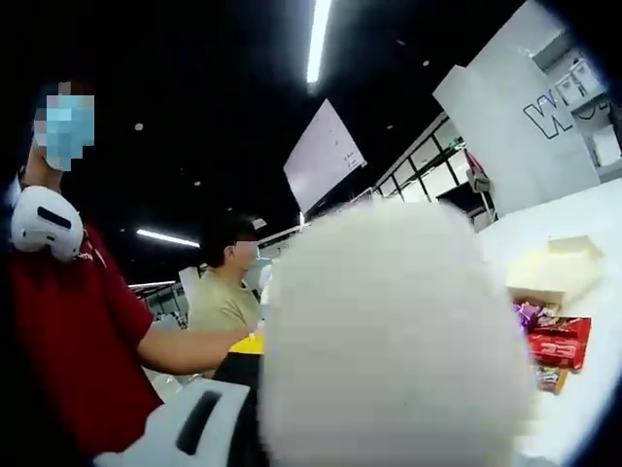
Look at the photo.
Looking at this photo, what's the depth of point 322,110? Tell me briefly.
From the lens, point 322,110 is about 2.4 ft away.
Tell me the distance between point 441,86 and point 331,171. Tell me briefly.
The distance from point 441,86 to point 331,171 is 8.8 ft.
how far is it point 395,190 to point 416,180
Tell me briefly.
Taking depth into account, point 395,190 and point 416,180 are 2.9 ft apart.
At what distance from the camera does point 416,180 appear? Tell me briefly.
The z-distance from the camera to point 416,180 is 13.6 ft.
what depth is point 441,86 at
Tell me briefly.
Point 441,86 sits 6.1 ft from the camera.
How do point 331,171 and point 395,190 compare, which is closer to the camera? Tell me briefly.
Of point 331,171 and point 395,190, the one in front from the camera's view is point 331,171.
